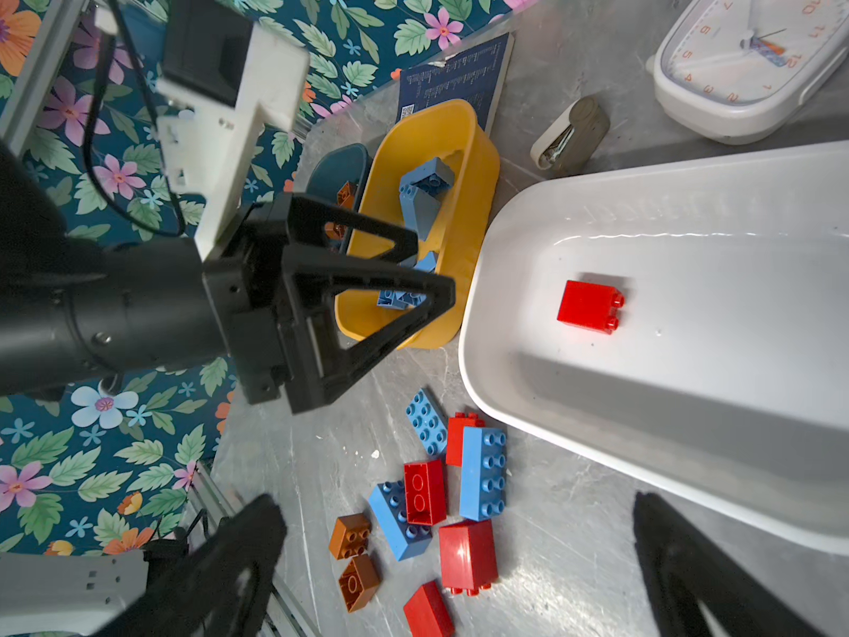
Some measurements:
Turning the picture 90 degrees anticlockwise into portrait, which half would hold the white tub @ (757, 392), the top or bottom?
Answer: top
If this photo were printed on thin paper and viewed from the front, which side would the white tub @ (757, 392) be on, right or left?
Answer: right
